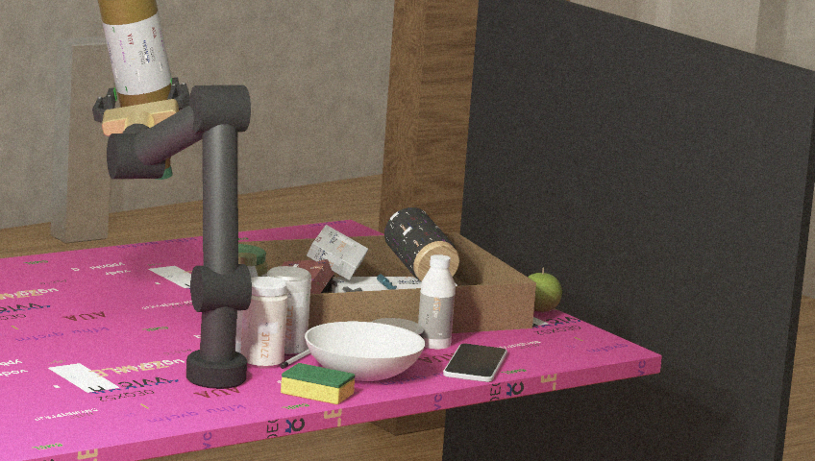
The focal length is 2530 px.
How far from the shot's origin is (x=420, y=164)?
5.455m

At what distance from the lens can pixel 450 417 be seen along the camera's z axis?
479.5 centimetres

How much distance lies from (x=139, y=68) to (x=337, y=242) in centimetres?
41.6

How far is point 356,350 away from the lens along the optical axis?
3.751m

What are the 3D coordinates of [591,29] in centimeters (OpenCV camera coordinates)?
(31.7, -34.7, 435.0)

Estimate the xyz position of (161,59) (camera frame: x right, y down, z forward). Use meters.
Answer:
(-0.381, -0.266, 3.918)

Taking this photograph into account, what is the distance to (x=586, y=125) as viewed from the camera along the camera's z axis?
4385mm

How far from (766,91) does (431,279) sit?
64.3 centimetres

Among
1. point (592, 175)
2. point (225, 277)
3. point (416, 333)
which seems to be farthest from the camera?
point (592, 175)

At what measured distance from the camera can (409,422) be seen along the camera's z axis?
5.621 m

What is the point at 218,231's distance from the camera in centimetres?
355.2

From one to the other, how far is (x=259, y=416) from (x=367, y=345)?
1.066 ft

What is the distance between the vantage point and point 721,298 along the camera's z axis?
4147 mm

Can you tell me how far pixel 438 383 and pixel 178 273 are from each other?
63.9cm

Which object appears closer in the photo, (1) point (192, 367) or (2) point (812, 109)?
(1) point (192, 367)

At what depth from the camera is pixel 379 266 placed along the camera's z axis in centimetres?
417.0

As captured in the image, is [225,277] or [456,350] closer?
[225,277]

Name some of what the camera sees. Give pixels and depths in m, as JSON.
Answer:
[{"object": "bottle", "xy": [136, 53], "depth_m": 3.891}]
